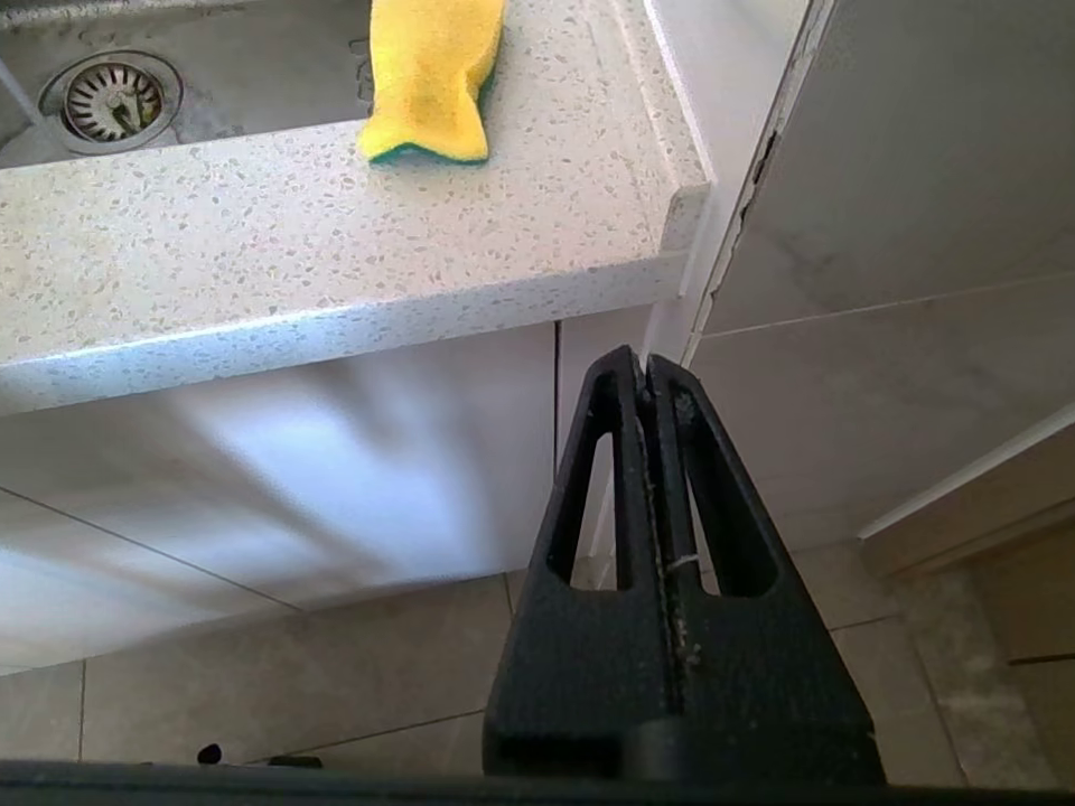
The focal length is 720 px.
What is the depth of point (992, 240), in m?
0.309
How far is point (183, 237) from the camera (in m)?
0.298
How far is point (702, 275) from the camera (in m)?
0.299
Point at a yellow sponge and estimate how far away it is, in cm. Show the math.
Location: (432, 35)
Endpoints: (373, 74), (482, 84)
Size in the image = sqrt((482 - 373)^2 + (84 - 74)^2) = 109 px
True size ≈ 4.9 cm
Depth = focal length * true size / size in the image = 720 * 4.9 / 109 = 32.4 cm
